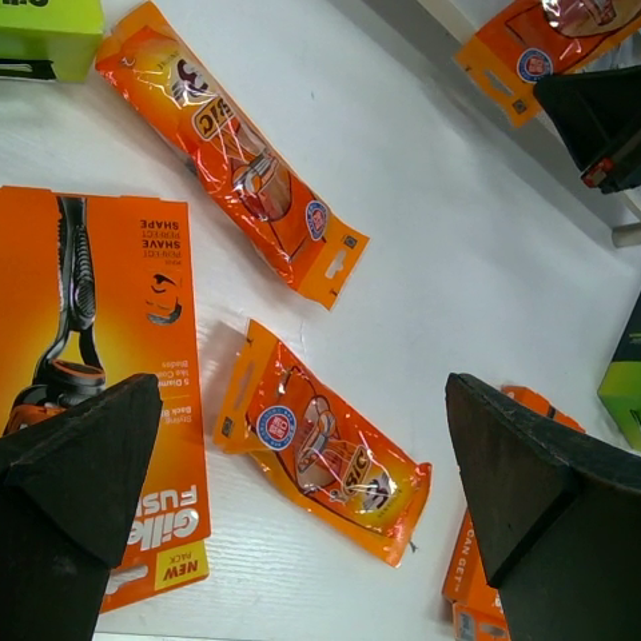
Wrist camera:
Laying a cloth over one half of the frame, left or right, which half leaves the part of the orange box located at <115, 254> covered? left
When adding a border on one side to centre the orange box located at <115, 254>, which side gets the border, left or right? left
